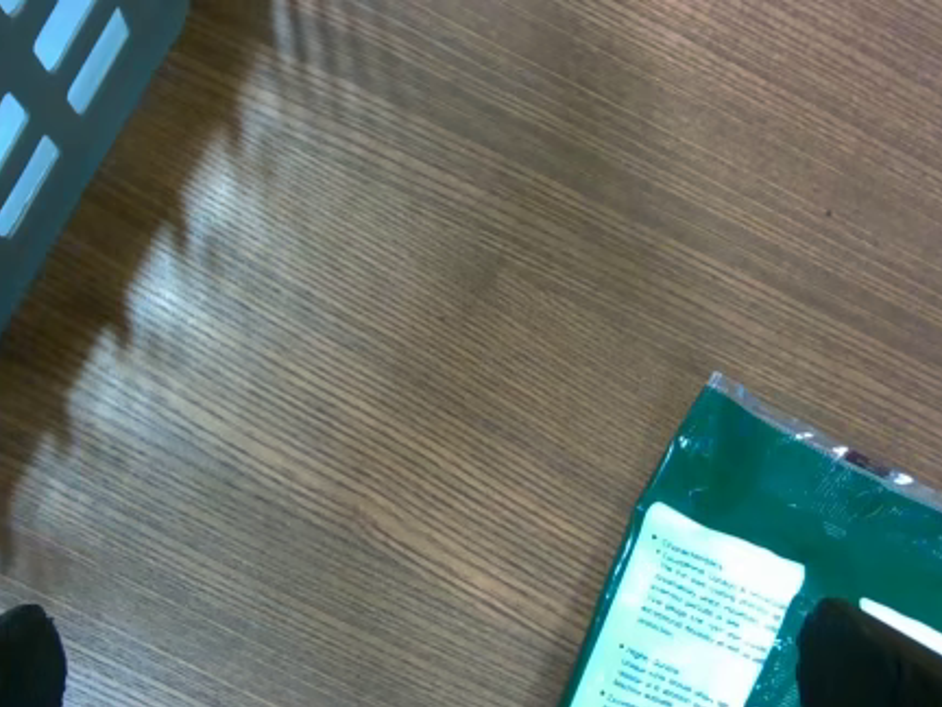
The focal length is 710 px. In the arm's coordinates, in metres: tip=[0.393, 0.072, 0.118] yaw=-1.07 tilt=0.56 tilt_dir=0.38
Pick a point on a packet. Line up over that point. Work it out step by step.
Packet: at (775, 524)
Going straight down, the gripper lands at: (397, 542)
Error right in the picture ≈ 0.122 m
Error up in the picture ≈ 0.006 m
Picture right, in the arm's axes = (cos(yaw), sin(yaw)) = (cos(-1.07), sin(-1.07)) = (0.480, -0.877)
Picture up, in the arm's axes = (-sin(yaw), cos(yaw)) = (0.877, 0.480)
Move = error right · picture right + error up · picture up = 0.122 · (0.480, -0.877) + 0.006 · (0.877, 0.480) = (0.064, -0.104) m
New position = tip + move = (0.393, 0.072) + (0.064, -0.104) = (0.457, -0.032) m
Distance to move = √(0.064² + (-0.104)²) = 0.122 m
Lined up already (within 0.02 m)? 0.122 ≥ 0.02, so no
